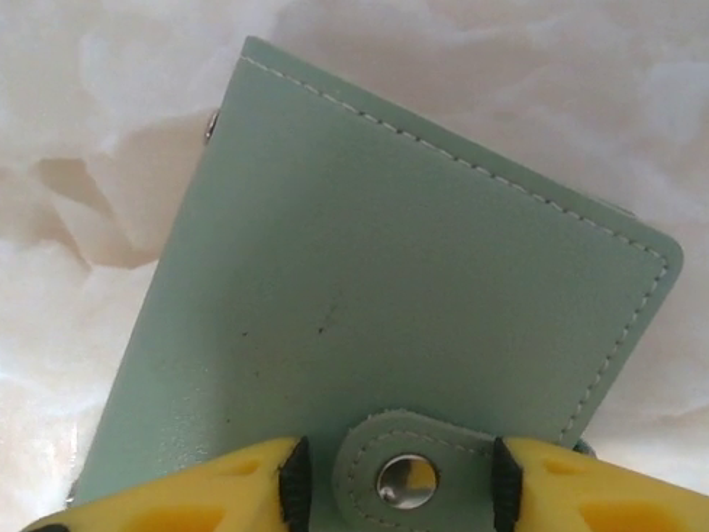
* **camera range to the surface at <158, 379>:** 9 cm.
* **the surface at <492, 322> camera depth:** 9 cm.
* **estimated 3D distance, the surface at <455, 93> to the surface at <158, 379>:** 7 cm.
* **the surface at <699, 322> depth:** 10 cm.
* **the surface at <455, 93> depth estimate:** 10 cm.
